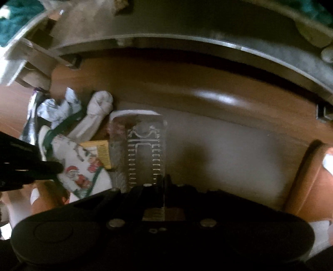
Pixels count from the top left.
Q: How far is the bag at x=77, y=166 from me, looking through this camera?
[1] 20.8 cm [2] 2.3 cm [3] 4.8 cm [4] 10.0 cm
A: [1] 20.8 cm
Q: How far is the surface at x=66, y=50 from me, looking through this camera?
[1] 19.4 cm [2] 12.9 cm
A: [1] 19.4 cm
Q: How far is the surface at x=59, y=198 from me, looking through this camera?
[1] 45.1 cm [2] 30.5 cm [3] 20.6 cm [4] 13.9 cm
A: [2] 30.5 cm
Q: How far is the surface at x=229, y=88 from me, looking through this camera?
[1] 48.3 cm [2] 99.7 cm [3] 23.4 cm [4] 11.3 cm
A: [3] 23.4 cm
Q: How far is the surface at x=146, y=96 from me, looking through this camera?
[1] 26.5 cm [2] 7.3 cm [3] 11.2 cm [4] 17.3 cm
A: [1] 26.5 cm
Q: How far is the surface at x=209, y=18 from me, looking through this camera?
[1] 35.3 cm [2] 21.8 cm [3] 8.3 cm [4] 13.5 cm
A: [4] 13.5 cm
